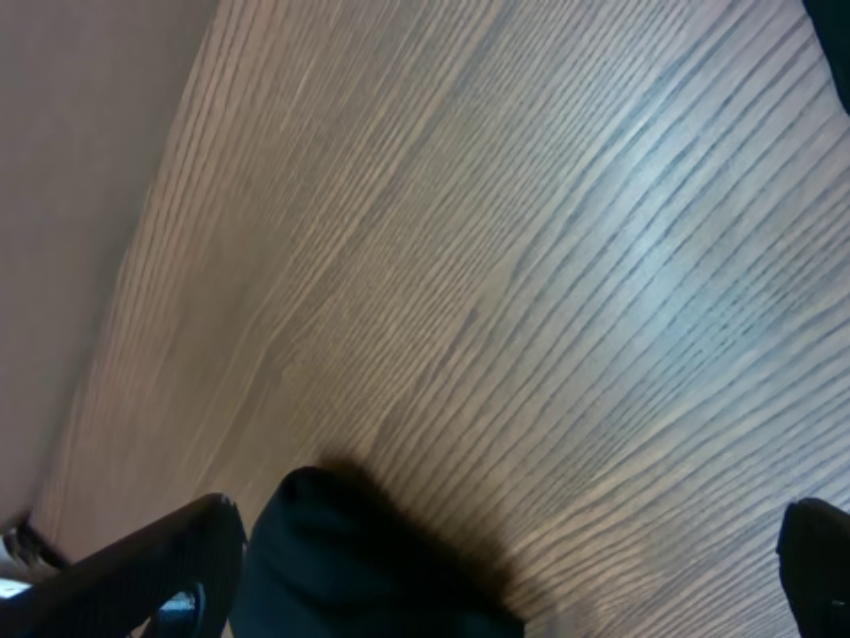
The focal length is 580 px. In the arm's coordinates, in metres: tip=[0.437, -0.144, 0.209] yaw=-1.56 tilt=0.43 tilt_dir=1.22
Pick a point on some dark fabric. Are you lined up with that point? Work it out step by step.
Dark fabric: at (347, 578)
Going straight down, the gripper lands at: (682, 277)
Offset right in the image ≈ -0.181 m
Offset up in the image ≈ -0.201 m
Image right, in the arm's axes = (cos(yaw), sin(yaw)) = (cos(-1.56), sin(-1.56)) = (0.011, -1.000)
Image up, in the arm's axes = (-sin(yaw), cos(yaw)) = (1.000, 0.011)
Move = offset right · image right + offset up · image up = -0.181 · (0.011, -1.000) + (-0.201) · (1.000, 0.011) = (-0.203, 0.179) m
Goal = tip + move = (0.437, -0.144) + (-0.203, 0.179) = (0.234, 0.035) m
Length of the move = √((-0.203)² + 0.179²) = 0.271 m
Lined up (within 0.02 m)? 0.271 ≥ 0.02, so no
